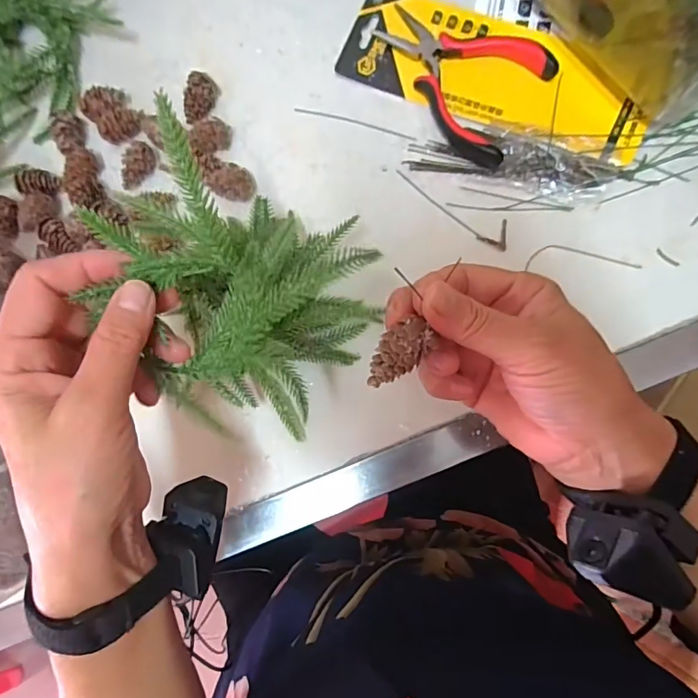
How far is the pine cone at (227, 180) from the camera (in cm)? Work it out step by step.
Edge pixels: (205, 181), (255, 181)
Actual size ≈ 3.8 cm
Apparent size = 255 - 205 = 50 px
Focal length ≈ 470 px
Depth = focal length × actual size / apparent size = 470 × 3.8 / 50 = 35.7 cm
